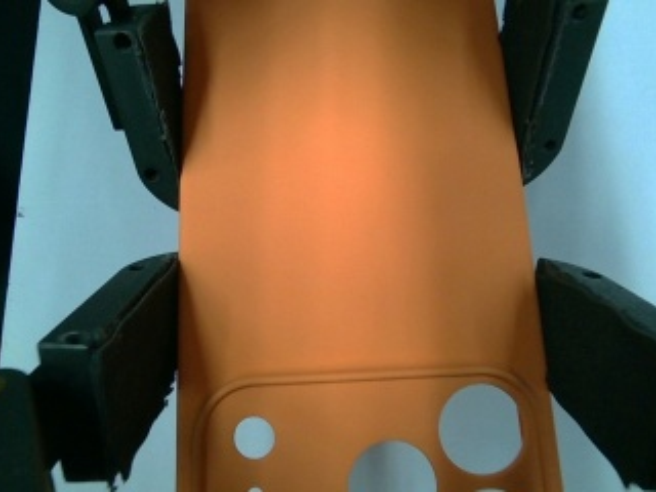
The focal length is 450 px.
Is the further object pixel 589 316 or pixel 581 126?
pixel 581 126

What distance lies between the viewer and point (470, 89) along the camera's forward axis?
0.088 meters

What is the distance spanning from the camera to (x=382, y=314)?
7.8 centimetres

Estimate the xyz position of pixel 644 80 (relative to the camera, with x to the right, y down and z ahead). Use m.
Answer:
(0.128, -0.067, 0.183)

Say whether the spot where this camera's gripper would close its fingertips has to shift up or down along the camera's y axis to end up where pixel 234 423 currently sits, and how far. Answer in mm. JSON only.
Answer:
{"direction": "down", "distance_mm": 21}

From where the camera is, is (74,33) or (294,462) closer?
(294,462)

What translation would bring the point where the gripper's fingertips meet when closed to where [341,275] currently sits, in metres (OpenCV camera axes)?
(-0.002, -0.003, -0.033)

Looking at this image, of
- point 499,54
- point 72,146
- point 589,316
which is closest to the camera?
point 589,316

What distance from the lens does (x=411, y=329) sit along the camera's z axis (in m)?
0.078

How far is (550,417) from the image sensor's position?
0.254 ft

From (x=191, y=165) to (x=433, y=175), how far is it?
0.148 ft

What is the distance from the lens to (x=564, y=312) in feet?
0.245

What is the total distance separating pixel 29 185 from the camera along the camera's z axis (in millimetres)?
159

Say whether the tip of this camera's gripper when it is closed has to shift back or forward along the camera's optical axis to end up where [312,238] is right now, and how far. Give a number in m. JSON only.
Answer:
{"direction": "back", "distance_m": 0.032}

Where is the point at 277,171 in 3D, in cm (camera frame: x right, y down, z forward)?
(-0.9, -1.4, 8.3)

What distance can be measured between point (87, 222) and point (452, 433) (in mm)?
148

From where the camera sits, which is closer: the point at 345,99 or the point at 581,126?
the point at 345,99

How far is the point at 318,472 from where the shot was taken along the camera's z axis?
0.237 ft

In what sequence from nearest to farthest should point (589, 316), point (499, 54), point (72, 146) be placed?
point (589, 316) → point (499, 54) → point (72, 146)

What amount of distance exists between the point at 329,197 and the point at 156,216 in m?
0.099

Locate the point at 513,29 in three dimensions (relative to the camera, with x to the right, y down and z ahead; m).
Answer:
(0.036, -0.042, 0.088)

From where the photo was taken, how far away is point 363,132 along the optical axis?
8.5 centimetres

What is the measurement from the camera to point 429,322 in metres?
0.078

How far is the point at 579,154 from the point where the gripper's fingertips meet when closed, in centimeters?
12.0

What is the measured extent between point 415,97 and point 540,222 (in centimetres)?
10.4

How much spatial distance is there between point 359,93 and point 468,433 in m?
0.120
